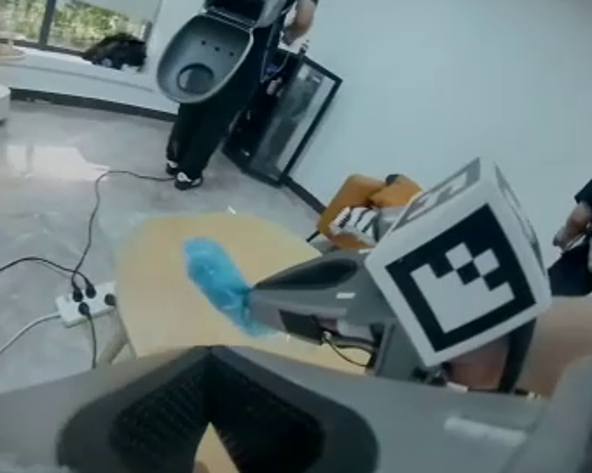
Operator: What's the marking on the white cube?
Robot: It has black-and-white square fiducial-style markers on its faces.
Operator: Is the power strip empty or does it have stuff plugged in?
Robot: Several plugs in it
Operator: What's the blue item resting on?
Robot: It's on a light wood-coloured tabletop with rounded edges.
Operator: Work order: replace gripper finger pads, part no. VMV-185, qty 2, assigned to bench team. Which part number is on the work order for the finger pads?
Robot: VMV-185
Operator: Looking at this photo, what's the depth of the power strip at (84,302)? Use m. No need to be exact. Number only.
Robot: 0.6
